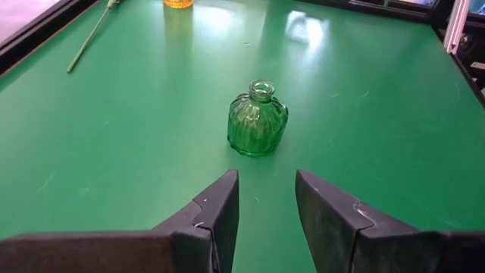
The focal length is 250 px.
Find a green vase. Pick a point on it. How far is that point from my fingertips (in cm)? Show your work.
Where the fingertips would meet: pixel (267, 182), depth ≈ 11.0 cm
Green vase: pixel (258, 118), depth ≈ 26.1 cm
Forward = object depth − fingertip depth = 26.1 − 11.0 = 15.1 cm
Right of the fingertips ≈ 0.4 cm
Down from the fingertips ≈ -4.1 cm
Total distance = √(forward² + right² + down²) = √(15.1² + 0.4² + (-4.1)²) = 15.7 cm
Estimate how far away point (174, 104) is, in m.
0.33
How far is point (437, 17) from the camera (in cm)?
56.3
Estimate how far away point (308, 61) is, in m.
0.43
